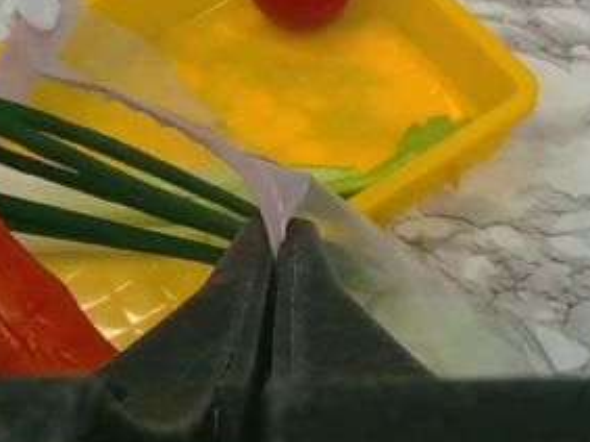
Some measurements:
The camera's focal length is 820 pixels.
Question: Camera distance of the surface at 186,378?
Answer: The camera is 3.2 in from the surface at 186,378.

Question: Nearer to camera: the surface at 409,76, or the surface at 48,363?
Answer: It's the surface at 48,363.

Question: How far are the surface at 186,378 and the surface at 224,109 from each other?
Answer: Approximately 19.0 in.

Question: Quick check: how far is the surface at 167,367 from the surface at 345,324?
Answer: approx 0.9 in

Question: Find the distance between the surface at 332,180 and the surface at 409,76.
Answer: Around 4.4 in, point to point.

